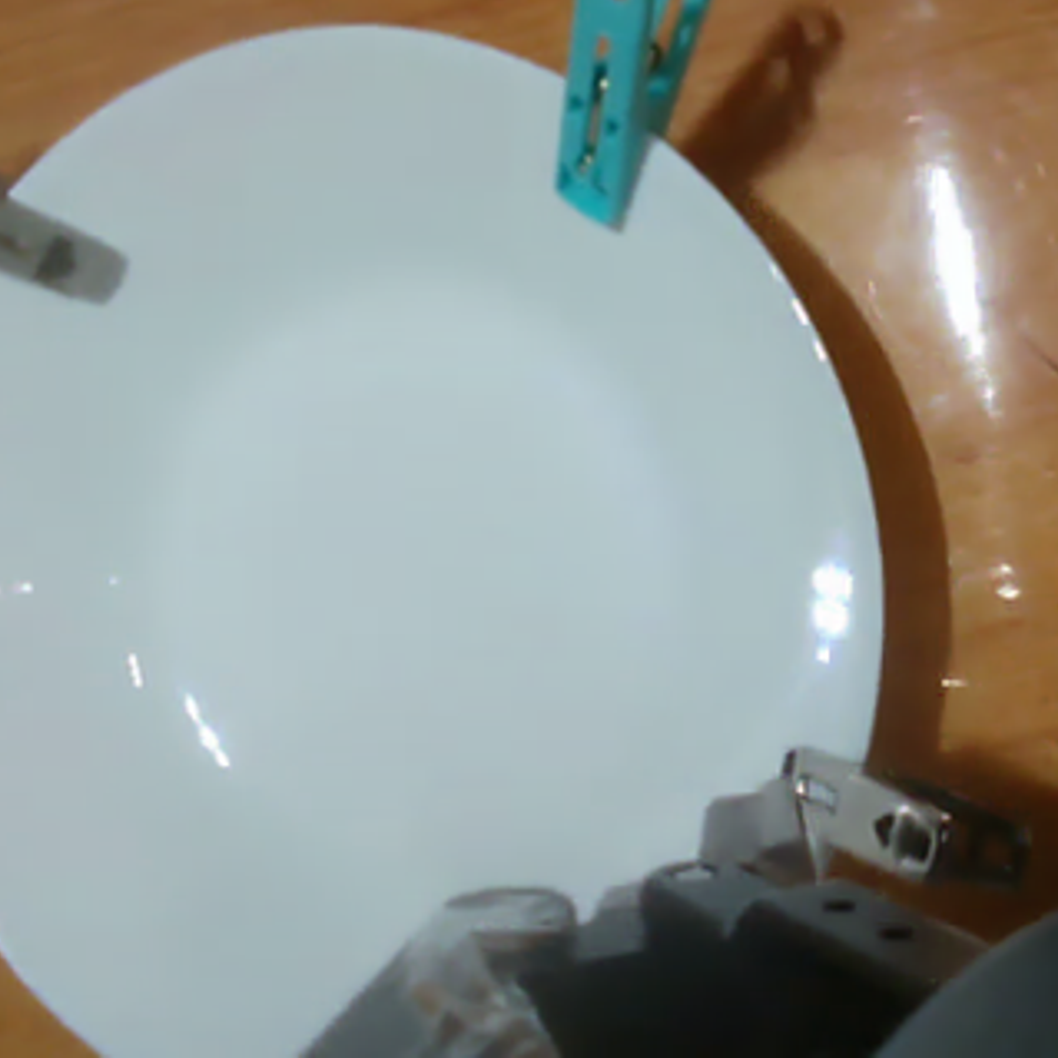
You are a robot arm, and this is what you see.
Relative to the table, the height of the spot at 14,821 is 0.03 m.
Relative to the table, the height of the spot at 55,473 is 0.02 m.
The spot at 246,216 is 0.02 m above the table.
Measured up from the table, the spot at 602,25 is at 0.06 m.
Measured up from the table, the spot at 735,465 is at 0.02 m.
